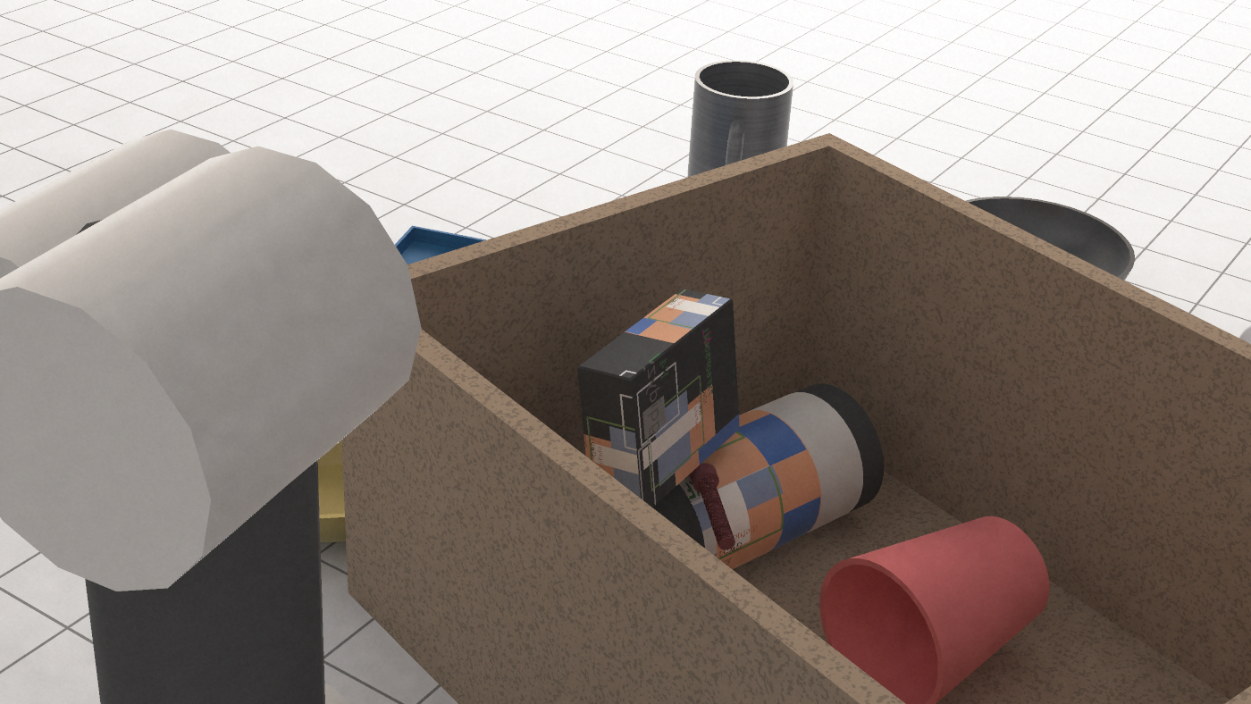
**Question:** I'd like the distance from the camera to the bolt at x=713, y=504. Report lengths in metres. A rough figure will do.
**Answer:** 0.79 m.

**Question:** Of the box at x=662, y=394 and pixel x=1044, y=227, which lies nearer to the camera?
**Answer:** The box at x=662, y=394, by the look of it.

**Question:** Depth estimate for pixel x=751, y=147, please. Report lengths in metres. A rough figure will do.
**Answer:** It's 1.14 m away.

**Question:** Estimate how far from the lens the cup at x=954, y=596 is. Report lengths in metres. A rough figure will do.
**Answer:** Roughly 0.75 m from the viewpoint.

**Question:** Find the distance between the box at x=662, y=394 and the cup at x=954, y=596. Report lengths in metres. A rough figure will do.
**Answer:** Close to 0.15 m.

**Question:** Of the two, pixel x=666, y=165 and pixel x=346, y=477, which is closest to the camera?
**Answer:** Should be pixel x=346, y=477.

